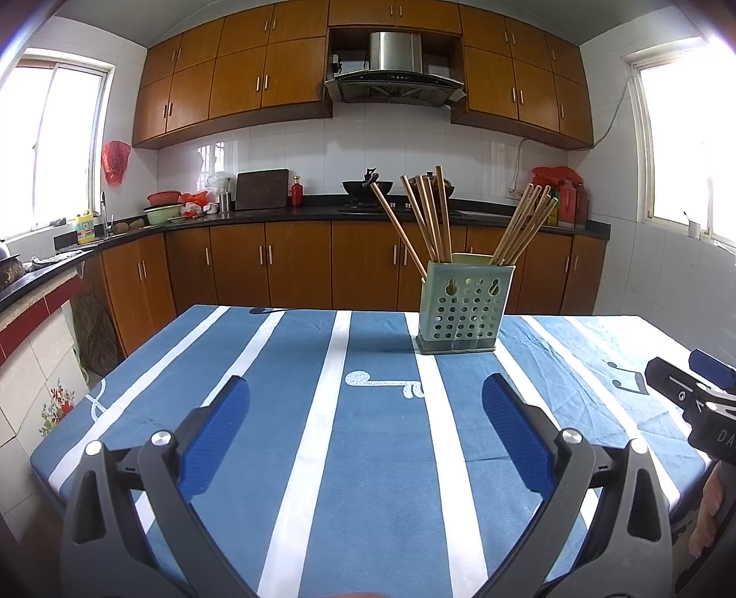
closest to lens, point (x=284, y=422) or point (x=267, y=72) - Point (x=284, y=422).
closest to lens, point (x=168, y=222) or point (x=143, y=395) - Point (x=143, y=395).
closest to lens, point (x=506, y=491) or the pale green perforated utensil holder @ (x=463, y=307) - Point (x=506, y=491).
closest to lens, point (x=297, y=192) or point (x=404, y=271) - Point (x=404, y=271).
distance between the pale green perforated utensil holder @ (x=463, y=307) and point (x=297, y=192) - 175.5 cm.
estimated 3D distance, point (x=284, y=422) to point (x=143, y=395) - 20.2 cm.
